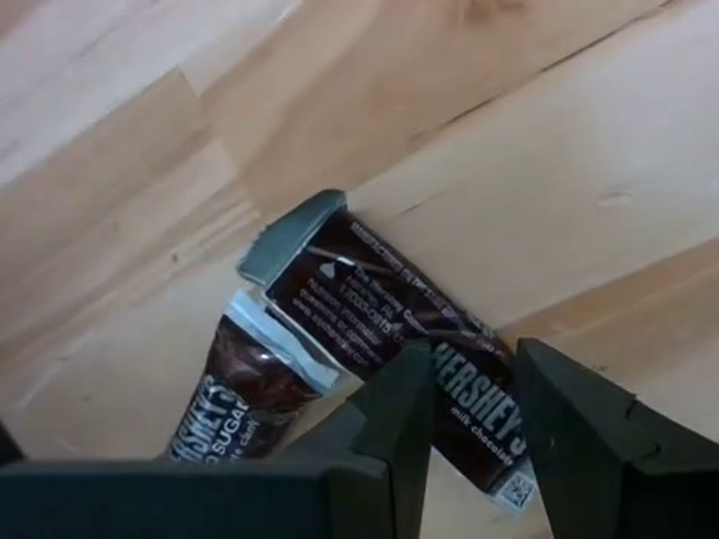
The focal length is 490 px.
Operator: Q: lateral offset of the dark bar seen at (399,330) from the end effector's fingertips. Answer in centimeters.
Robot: 1.7 cm to the left
